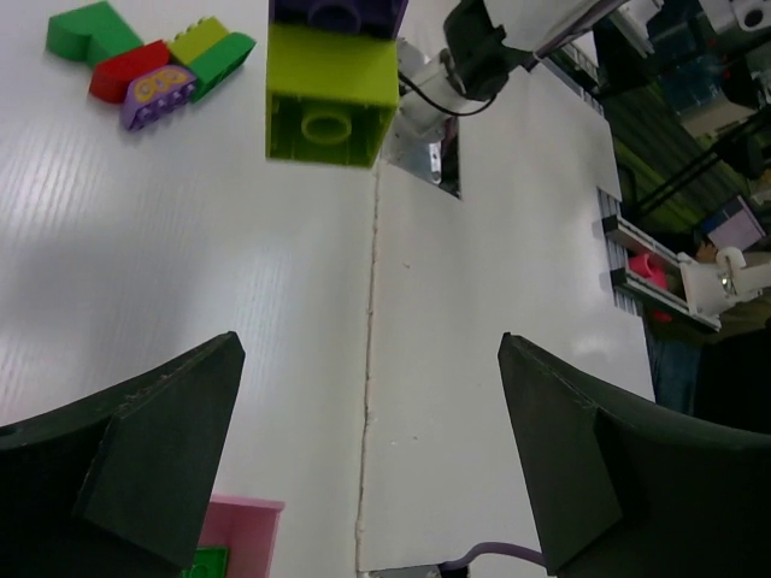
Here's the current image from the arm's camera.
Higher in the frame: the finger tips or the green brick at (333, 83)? The green brick at (333, 83) is higher in the frame.
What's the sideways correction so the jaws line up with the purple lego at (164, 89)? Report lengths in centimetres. For the purple lego at (164, 89): 16.5 centimetres to the left.
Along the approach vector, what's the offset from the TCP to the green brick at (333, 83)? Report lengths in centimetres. Something like 2.8 centimetres.
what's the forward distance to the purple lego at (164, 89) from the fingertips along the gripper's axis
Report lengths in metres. I'd say 0.270 metres.
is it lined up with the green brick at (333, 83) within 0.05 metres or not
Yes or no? no
